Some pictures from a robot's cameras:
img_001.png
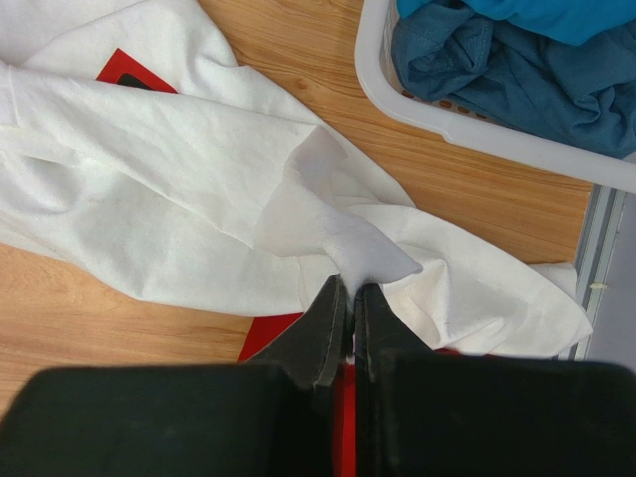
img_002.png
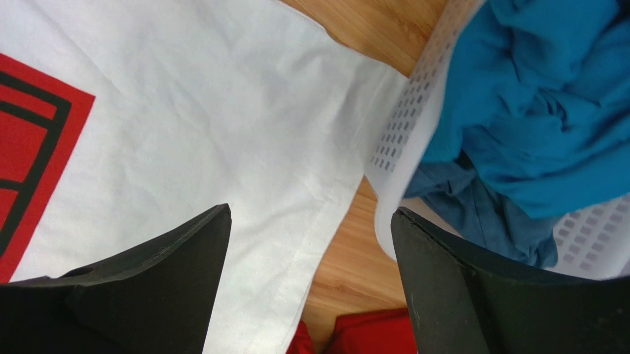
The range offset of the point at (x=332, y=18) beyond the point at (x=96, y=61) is 1.6 inches.
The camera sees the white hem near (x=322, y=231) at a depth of 11.8 inches.
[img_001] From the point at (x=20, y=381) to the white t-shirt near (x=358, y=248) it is 12.8 inches.
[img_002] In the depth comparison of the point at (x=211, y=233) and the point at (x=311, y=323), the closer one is the point at (x=211, y=233).
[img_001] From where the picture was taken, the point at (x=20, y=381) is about 13.3 inches away.
